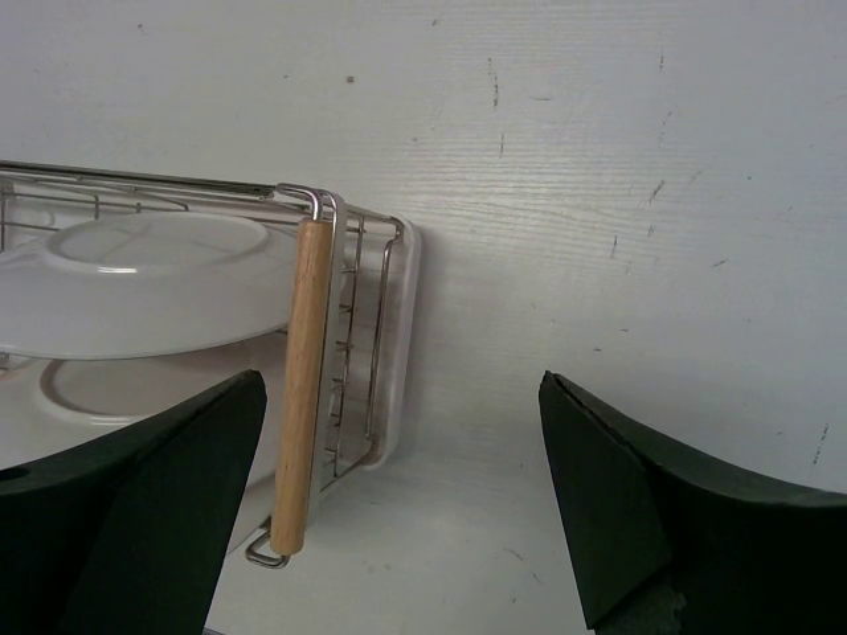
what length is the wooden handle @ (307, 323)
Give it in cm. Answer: It's about 14.2 centimetres long.
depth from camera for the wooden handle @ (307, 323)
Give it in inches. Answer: It's 8.4 inches away.
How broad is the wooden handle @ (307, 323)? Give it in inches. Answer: 0.5 inches wide.
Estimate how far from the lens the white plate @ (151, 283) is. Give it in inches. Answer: 9.2 inches from the camera.
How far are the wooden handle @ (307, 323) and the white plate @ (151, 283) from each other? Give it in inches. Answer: Straight line: 3.2 inches.
